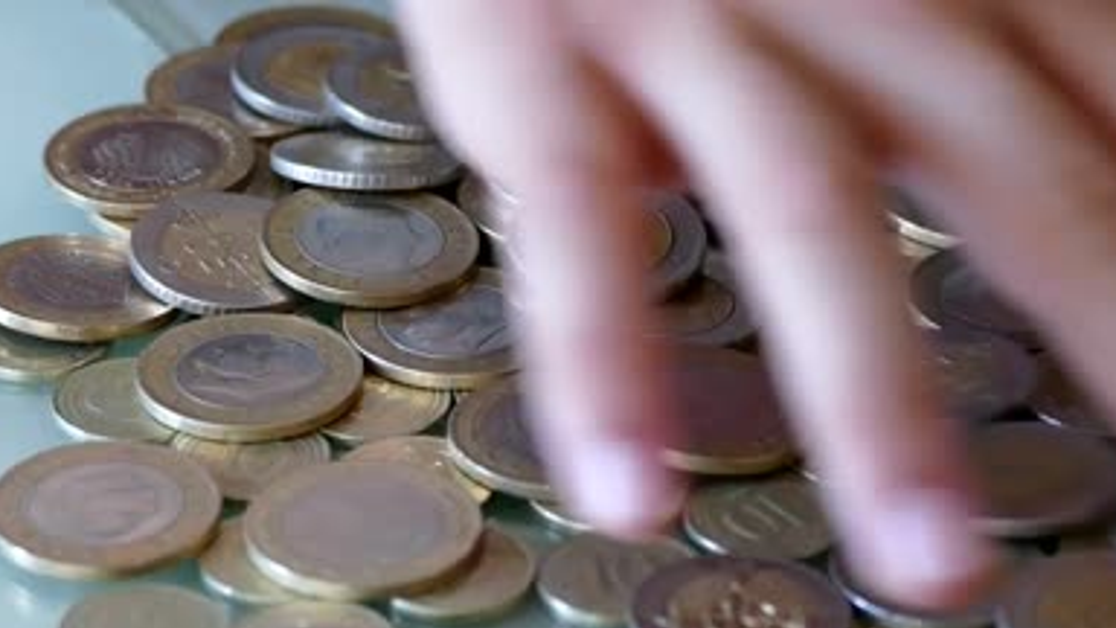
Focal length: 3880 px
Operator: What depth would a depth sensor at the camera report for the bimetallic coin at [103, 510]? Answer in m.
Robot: 0.439m
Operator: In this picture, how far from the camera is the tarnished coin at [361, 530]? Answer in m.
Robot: 0.435m
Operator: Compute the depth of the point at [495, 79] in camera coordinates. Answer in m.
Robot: 0.440m
